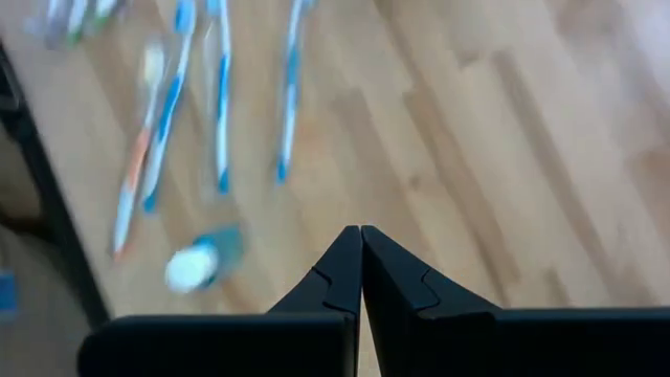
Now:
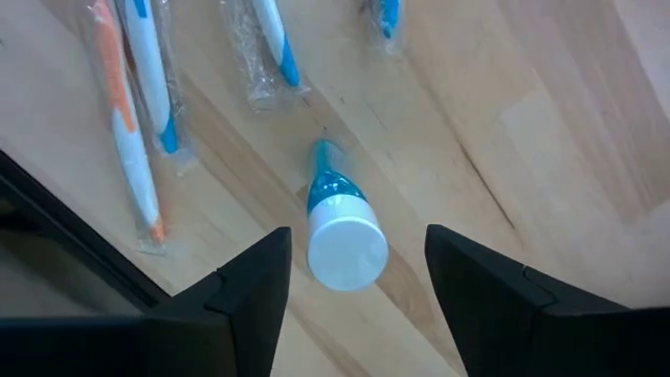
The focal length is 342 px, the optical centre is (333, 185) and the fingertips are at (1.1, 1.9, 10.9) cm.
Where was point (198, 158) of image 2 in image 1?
[161, 221]
